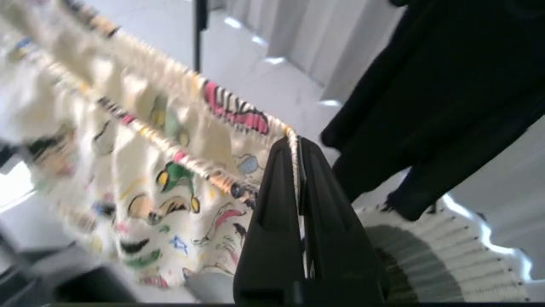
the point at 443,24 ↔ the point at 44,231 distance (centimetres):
115.0
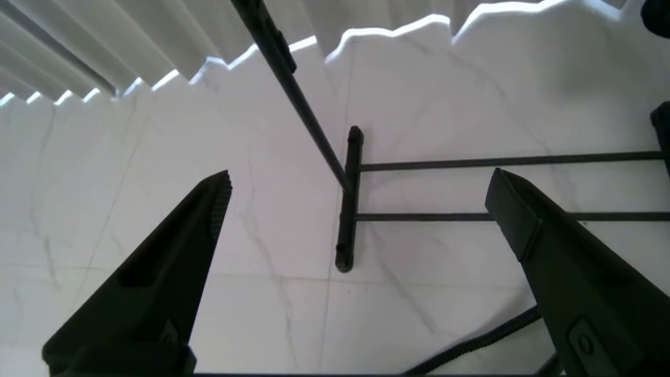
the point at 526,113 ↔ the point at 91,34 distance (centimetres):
140.6
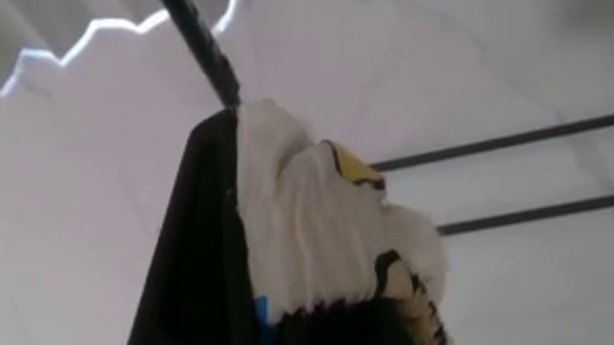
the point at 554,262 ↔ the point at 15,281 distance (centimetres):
100.0
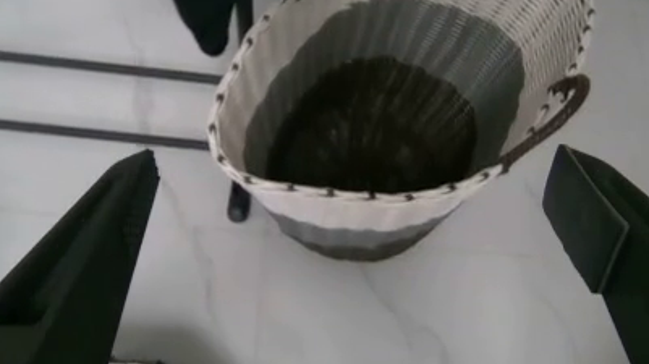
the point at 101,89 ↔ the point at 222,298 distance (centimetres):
47.0
